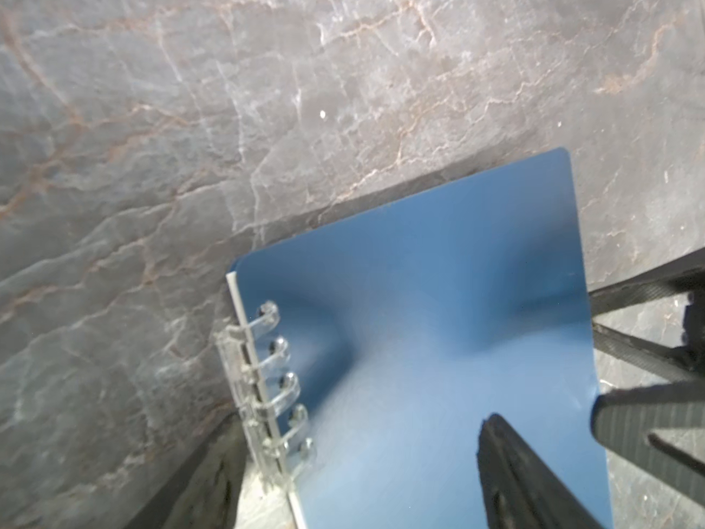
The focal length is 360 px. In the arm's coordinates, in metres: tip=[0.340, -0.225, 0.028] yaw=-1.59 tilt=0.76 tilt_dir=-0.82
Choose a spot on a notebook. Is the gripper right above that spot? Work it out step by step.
Notebook: pixel (418, 323)
Where the gripper would land: (333, 400)
Gap right in the image ≈ 0.033 m
Gap up in the image ≈ 0.018 m
Image right, in the arm's axes = (cos(yaw), sin(yaw)) = (cos(-1.59), sin(-1.59)) = (-0.019, -1.000)
Image up, in the arm's axes = (-sin(yaw), cos(yaw)) = (1.000, -0.019)
Move = gap right * image right + gap up * image up = 0.033 * (-0.019, -1.000) + 0.018 * (1.000, -0.019) = (0.017, -0.033) m
Goal = tip + move = (0.340, -0.225) + (0.017, -0.033) = (0.357, -0.258) m
Distance to move = sqrt(0.017^2 + (-0.033)^2) = 0.037 m
Lined up (within 0.02 m)? 0.037 >= 0.02, so no
